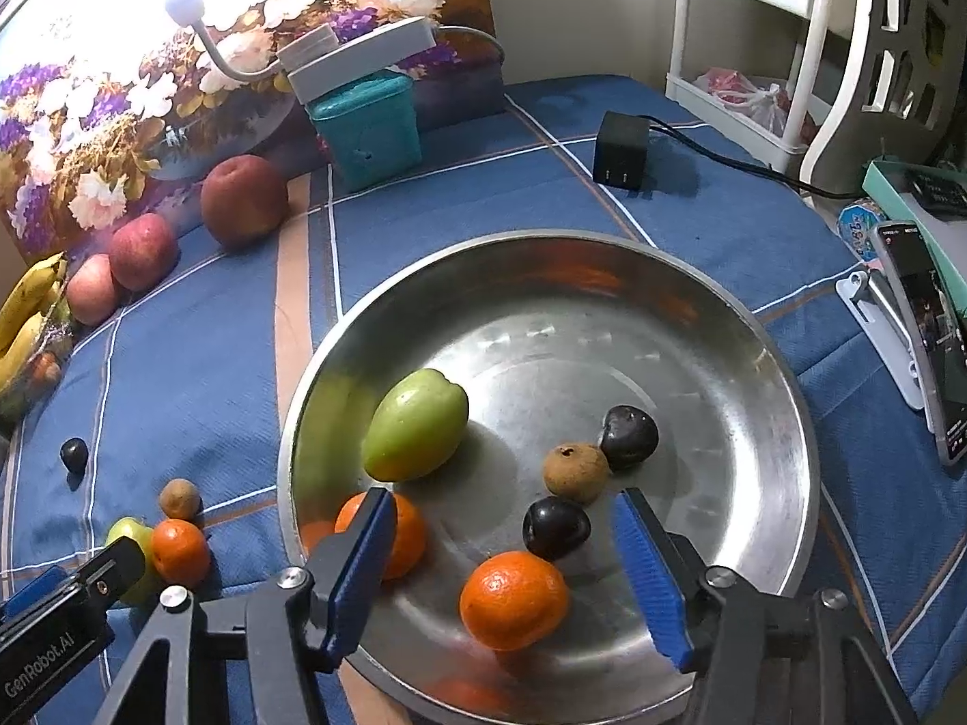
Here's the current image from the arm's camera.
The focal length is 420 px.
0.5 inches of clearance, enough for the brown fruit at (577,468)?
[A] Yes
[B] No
[B] No
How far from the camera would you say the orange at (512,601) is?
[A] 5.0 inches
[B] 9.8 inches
[A] 5.0 inches
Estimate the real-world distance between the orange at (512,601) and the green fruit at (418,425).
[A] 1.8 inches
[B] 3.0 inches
[B] 3.0 inches
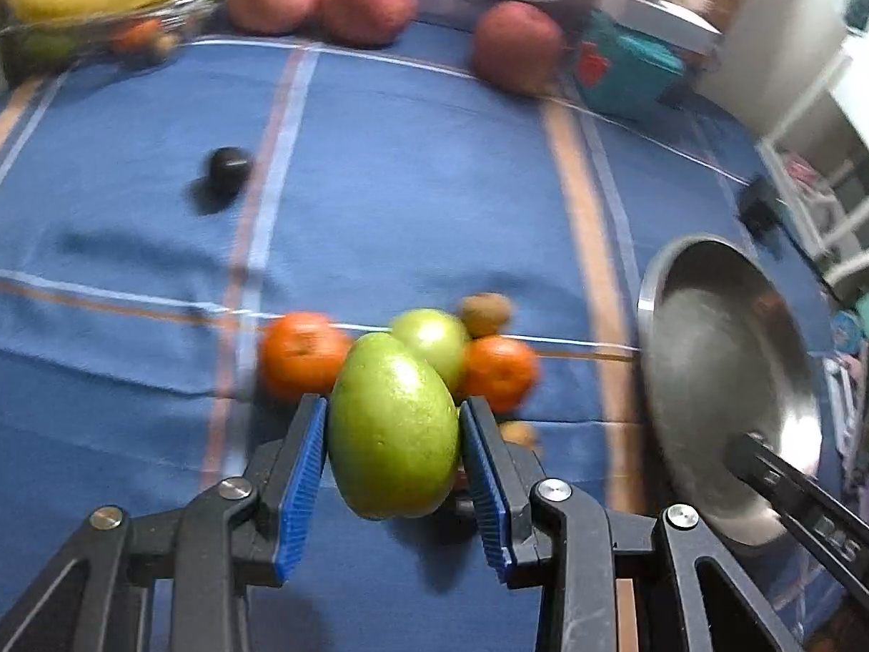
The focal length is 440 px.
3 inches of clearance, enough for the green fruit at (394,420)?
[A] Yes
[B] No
[A] Yes
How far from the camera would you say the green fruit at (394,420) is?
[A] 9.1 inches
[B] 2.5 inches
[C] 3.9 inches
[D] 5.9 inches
[C] 3.9 inches
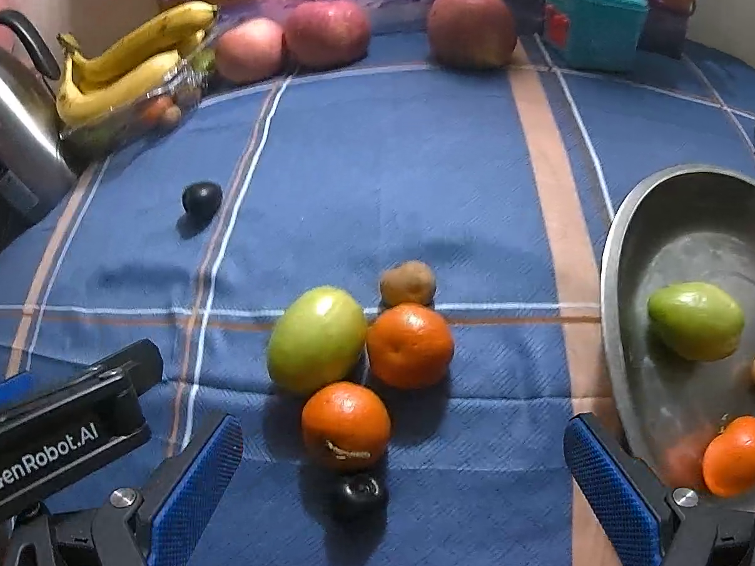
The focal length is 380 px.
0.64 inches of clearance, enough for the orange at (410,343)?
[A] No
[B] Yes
[A] No
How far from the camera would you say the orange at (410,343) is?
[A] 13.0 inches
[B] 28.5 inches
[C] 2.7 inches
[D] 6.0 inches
[D] 6.0 inches
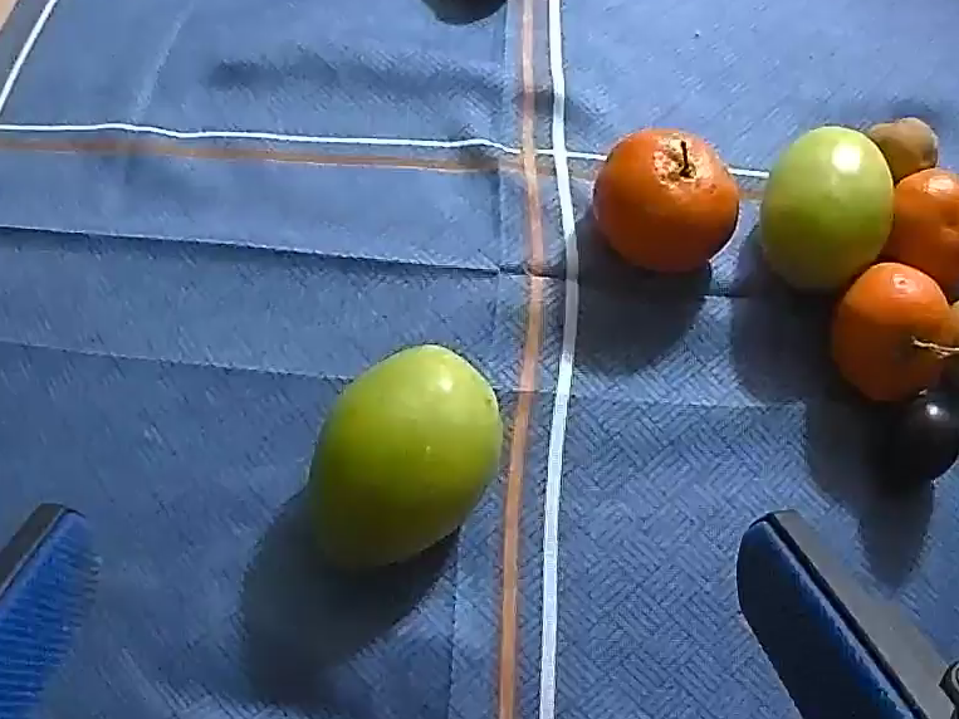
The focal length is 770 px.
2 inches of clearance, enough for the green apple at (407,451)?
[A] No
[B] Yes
[B] Yes
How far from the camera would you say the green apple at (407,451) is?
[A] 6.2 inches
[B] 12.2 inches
[A] 6.2 inches
